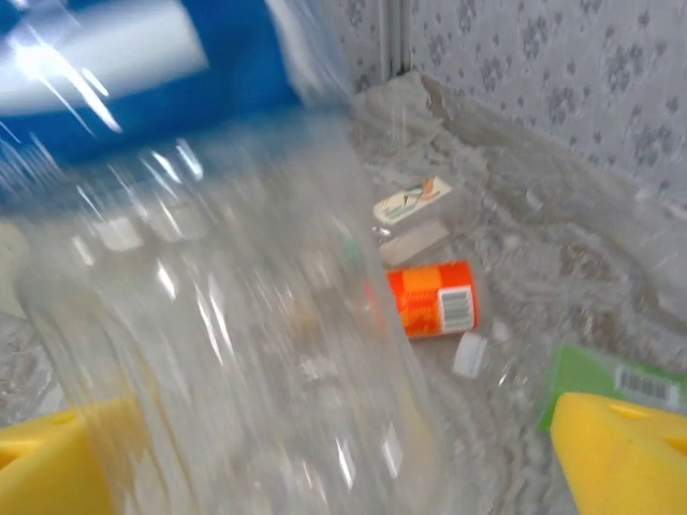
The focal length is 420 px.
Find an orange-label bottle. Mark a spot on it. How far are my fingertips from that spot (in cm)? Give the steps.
Where the fingertips would meet: at (349, 416), depth: about 9.3 cm
Orange-label bottle: at (435, 295), depth: about 31.8 cm
Forward = object depth - fingertip depth = 31.8 - 9.3 = 22.5 cm
Right of the fingertips: about 6.7 cm
Down from the fingertips: about -0.7 cm
Straight-line distance = sqrt(forward^2 + right^2 + down^2) = sqrt(22.5^2 + 6.7^2 + (-0.7)^2) = 23.5 cm
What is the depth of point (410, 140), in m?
0.558
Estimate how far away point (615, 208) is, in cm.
43.6
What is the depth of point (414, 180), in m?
0.501
